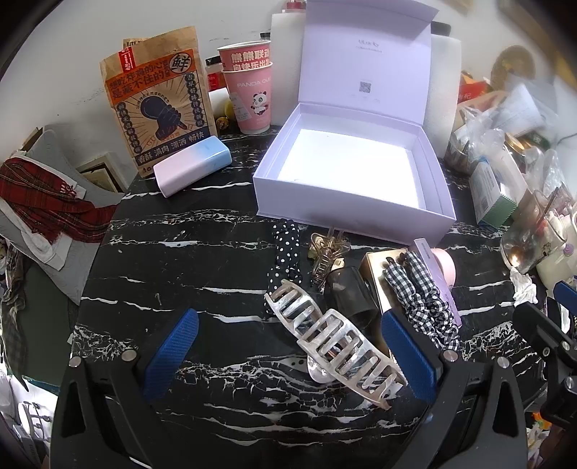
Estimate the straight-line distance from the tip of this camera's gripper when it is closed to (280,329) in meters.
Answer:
0.076

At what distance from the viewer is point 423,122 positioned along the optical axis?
292 mm

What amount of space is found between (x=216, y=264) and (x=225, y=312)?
0.183ft

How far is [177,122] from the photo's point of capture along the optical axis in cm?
28.2

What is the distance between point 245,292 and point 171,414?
5.97 inches

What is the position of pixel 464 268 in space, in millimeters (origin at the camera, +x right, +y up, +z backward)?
(223, -31, -212)

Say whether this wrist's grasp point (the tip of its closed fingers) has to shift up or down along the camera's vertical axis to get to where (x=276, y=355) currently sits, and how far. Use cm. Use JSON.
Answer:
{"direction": "down", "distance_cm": 6.4}

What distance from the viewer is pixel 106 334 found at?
18.2cm

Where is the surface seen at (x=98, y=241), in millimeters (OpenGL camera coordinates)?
(-684, 8, -585)

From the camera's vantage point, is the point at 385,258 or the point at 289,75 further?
the point at 289,75

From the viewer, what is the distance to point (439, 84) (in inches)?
9.24

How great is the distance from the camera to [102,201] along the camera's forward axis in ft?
2.110

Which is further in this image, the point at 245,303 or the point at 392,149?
the point at 392,149

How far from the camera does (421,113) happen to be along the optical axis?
279mm

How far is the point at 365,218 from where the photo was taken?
0.726 feet

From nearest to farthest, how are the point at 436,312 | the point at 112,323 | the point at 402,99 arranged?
the point at 436,312
the point at 112,323
the point at 402,99

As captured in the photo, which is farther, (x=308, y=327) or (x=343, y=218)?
(x=343, y=218)

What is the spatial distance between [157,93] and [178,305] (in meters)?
0.300

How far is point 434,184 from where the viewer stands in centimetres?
24.1

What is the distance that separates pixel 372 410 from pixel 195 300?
0.202m

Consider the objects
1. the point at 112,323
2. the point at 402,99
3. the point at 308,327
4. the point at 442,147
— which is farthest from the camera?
the point at 442,147

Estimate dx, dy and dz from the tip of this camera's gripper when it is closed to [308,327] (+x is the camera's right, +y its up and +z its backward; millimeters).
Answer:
(17, -32, -37)

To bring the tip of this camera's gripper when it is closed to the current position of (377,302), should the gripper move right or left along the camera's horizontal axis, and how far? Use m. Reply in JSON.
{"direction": "right", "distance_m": 0.075}

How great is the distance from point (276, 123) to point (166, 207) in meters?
0.262

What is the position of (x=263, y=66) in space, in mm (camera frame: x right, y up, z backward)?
(-38, 282, -266)

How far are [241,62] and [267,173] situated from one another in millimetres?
199

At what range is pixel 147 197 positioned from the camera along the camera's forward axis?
0.300 metres
